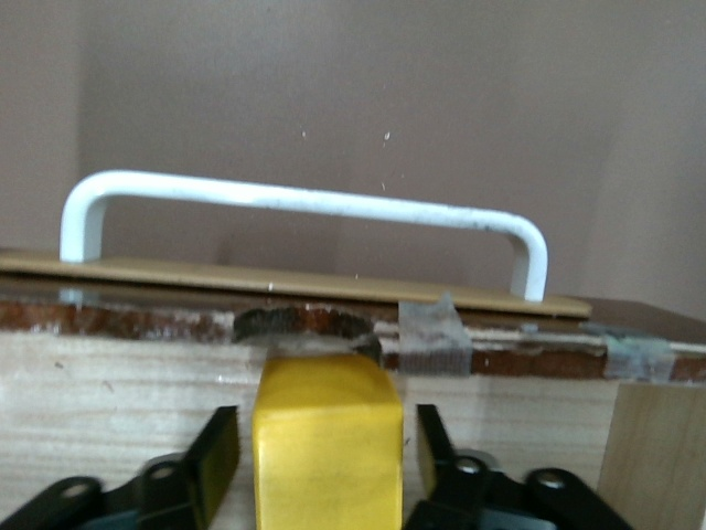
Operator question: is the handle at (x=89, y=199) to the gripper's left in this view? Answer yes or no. yes
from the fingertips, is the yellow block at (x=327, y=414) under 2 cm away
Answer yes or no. no
